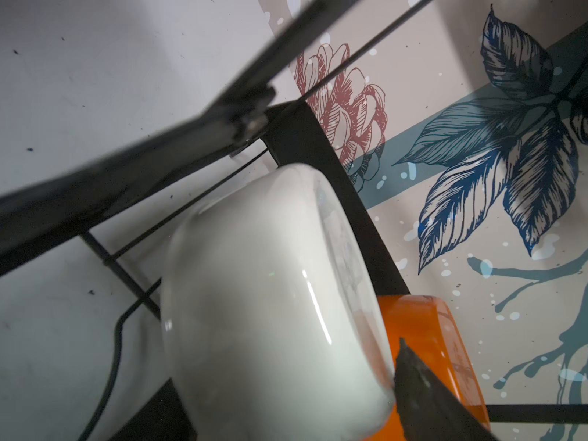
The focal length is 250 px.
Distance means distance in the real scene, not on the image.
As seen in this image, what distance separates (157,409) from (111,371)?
5.2 centimetres

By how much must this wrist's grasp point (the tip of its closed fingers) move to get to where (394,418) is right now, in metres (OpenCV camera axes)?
(0.052, 0.051, 0.038)

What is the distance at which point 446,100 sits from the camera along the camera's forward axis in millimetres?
367

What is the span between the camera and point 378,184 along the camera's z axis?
43.6cm

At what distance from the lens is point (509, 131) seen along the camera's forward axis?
13.60 inches

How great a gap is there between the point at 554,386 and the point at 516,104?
43.0cm

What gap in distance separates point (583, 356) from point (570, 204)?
230 millimetres

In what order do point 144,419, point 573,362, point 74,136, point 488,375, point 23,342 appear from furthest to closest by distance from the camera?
point 488,375, point 573,362, point 74,136, point 23,342, point 144,419

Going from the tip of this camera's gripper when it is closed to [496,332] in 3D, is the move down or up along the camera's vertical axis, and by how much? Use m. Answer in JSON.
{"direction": "down", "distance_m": 0.130}

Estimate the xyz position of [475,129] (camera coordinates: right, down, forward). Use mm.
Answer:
(274, -128, 362)

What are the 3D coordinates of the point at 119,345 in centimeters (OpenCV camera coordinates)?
(-7.2, 4.9, 10.7)

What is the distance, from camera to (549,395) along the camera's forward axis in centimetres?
40.3

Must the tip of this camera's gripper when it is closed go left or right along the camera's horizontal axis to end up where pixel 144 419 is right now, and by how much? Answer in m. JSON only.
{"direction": "left", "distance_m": 0.040}

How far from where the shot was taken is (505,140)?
0.350 metres

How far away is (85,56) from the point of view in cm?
14.1

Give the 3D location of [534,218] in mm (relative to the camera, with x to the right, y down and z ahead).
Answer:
(362, -3, 358)

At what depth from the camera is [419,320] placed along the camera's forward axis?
150 mm

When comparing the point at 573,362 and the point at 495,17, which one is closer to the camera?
the point at 495,17

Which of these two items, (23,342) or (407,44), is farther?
(407,44)

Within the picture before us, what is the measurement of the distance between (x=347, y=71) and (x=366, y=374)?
44.6cm

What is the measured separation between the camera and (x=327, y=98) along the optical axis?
43.5 cm

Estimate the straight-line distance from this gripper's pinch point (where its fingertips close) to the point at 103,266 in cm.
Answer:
9.3

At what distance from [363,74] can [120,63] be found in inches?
14.16

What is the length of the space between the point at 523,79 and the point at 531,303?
1.048 feet

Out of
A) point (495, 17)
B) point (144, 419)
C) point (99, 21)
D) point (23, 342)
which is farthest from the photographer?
point (495, 17)

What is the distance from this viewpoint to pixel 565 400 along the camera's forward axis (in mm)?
395

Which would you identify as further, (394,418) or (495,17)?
(495,17)
